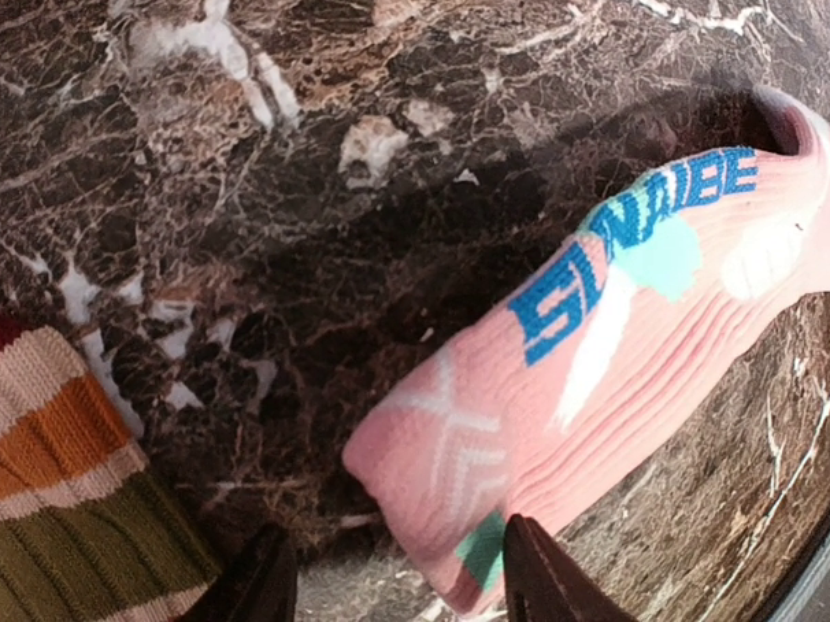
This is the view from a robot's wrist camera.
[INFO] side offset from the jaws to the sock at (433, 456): right 0.5 cm
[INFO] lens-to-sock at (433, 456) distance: 8.2 cm
